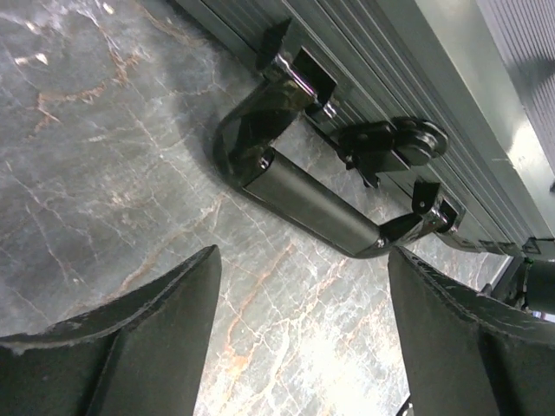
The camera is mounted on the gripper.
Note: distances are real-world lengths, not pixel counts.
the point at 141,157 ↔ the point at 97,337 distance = 10 cm.
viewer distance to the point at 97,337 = 7 cm.
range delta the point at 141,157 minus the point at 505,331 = 9 cm.
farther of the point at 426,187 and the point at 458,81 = The point at 426,187.
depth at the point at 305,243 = 21 cm.
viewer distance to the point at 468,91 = 14 cm.
